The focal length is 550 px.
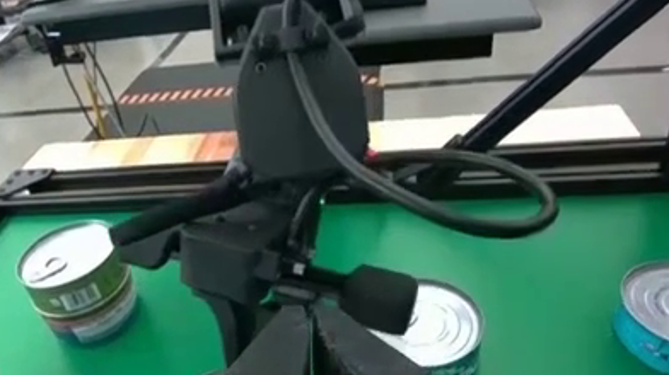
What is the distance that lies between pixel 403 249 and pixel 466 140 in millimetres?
119

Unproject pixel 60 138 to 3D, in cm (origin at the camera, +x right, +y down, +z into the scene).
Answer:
(-145.1, -26.3, 278.9)

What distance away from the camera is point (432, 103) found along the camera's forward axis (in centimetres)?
273.6

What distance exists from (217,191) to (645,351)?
299mm

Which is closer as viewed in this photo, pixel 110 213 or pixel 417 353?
pixel 417 353

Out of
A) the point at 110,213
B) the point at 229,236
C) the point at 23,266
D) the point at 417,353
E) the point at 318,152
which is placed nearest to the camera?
the point at 318,152

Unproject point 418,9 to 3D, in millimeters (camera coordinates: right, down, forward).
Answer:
(120, -262, 863)

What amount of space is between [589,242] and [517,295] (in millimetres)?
91

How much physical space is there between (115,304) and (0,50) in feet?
14.73

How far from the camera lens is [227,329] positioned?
0.33 m

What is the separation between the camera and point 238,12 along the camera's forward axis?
29.5 centimetres

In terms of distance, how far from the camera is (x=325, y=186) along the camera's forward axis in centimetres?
27.1

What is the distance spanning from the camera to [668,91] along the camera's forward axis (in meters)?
2.65

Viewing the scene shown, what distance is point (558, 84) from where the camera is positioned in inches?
19.63

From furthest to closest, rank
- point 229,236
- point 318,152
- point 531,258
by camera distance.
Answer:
point 531,258 → point 229,236 → point 318,152

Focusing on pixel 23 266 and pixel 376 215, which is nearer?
pixel 23 266

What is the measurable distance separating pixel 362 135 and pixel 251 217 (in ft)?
0.24

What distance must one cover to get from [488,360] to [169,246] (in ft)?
0.78

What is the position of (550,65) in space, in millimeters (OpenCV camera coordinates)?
(177, -101, 498)

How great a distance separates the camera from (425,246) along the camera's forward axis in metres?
0.51

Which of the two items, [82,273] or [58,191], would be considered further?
[58,191]

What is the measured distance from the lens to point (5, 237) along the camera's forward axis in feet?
1.89

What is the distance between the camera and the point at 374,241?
51.9cm
